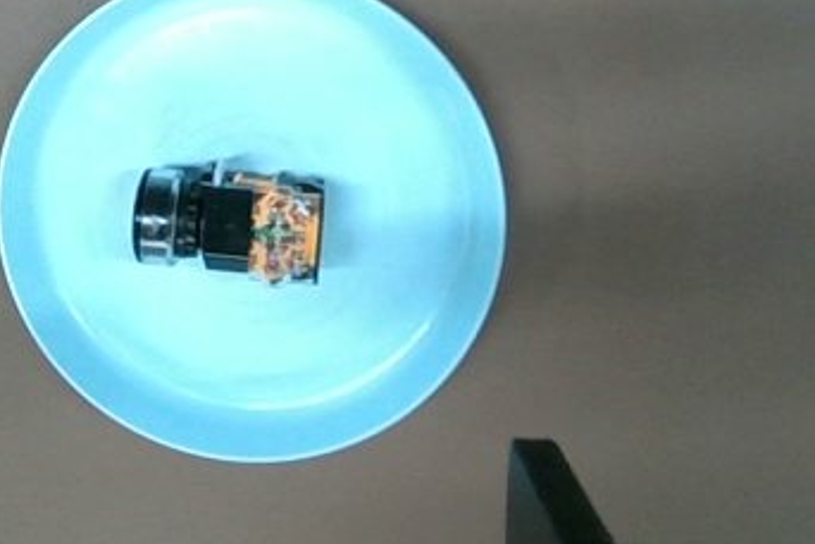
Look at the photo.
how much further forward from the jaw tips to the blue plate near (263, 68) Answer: ~18.5 cm.
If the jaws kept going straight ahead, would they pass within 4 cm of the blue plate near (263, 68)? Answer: Nope.
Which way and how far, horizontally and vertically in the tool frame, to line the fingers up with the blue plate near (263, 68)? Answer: Left: 0.1 cm, up: 7.2 cm.
